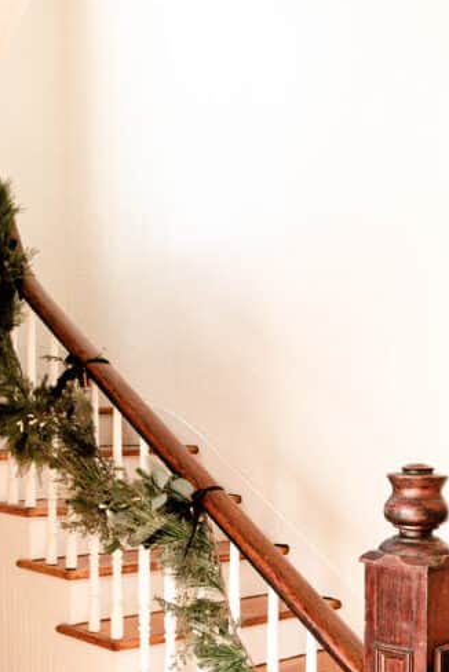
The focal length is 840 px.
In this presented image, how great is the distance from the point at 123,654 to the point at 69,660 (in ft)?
0.94

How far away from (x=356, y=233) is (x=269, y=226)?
1.49ft

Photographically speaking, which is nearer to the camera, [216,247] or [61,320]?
[61,320]

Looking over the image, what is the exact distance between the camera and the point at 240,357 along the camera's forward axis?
3325mm

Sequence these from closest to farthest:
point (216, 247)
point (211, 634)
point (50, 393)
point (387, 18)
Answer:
point (211, 634), point (50, 393), point (387, 18), point (216, 247)

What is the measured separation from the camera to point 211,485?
2.02 metres

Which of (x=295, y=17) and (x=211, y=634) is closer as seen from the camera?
(x=211, y=634)

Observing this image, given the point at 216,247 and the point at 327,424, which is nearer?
the point at 327,424

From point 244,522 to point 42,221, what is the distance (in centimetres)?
287

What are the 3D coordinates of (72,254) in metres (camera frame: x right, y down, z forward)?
(-0.76, -0.40, 4.40)

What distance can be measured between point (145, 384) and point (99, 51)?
1660mm

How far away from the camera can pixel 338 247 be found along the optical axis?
2963 mm

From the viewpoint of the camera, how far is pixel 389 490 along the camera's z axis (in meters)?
2.64

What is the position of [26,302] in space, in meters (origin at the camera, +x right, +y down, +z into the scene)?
(-0.62, -0.10, 2.73)

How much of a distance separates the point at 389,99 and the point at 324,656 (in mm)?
1841

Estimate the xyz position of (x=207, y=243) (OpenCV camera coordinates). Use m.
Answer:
(-0.07, -0.37, 3.56)

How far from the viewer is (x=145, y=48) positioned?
4038 millimetres

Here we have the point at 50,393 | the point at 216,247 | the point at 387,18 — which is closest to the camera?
the point at 50,393

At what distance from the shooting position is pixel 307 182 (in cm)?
311

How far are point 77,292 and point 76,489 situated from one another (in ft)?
7.42

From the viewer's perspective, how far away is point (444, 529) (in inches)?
97.1

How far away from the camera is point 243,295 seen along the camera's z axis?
3.35 metres

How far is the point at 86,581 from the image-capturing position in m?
2.54
